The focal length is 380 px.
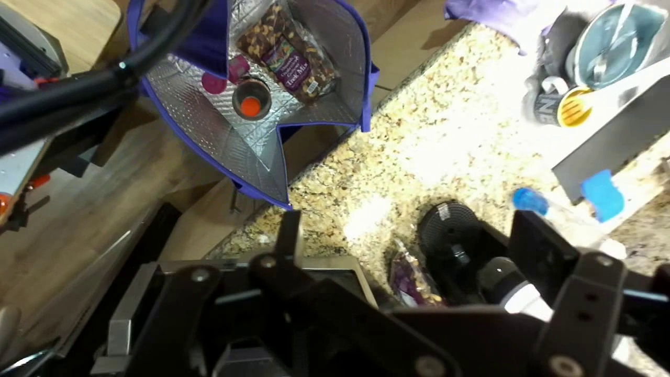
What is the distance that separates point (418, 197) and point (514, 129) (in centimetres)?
23.3

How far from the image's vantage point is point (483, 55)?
2.314ft

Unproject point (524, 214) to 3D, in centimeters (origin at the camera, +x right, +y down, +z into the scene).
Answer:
(7.3, 1.0, 15.0)

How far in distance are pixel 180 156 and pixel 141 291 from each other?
105.4cm

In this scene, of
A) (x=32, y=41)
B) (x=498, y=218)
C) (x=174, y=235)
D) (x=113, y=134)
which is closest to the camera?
(x=32, y=41)

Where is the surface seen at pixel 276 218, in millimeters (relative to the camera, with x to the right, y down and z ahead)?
(-117, 56, 741)

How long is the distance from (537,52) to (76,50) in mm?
941

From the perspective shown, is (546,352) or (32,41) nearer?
(546,352)

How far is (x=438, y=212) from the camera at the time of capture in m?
0.765

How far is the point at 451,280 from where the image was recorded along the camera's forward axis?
0.740m

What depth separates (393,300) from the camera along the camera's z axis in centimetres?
85.5

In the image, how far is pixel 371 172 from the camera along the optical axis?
745 millimetres

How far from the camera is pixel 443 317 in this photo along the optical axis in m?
0.094

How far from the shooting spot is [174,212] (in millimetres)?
1515

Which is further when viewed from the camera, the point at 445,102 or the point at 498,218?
the point at 498,218

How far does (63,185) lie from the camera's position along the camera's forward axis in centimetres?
145.6

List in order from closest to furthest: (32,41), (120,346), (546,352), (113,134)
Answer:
1. (546,352)
2. (120,346)
3. (32,41)
4. (113,134)

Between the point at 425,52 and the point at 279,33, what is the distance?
0.967 feet

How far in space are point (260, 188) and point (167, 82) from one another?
8.25 inches

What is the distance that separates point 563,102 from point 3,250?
1951 millimetres

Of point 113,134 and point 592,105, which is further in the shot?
point 113,134

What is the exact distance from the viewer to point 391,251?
32.02 inches

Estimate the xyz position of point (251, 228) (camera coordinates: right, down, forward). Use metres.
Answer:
(-0.166, 0.075, 0.740)
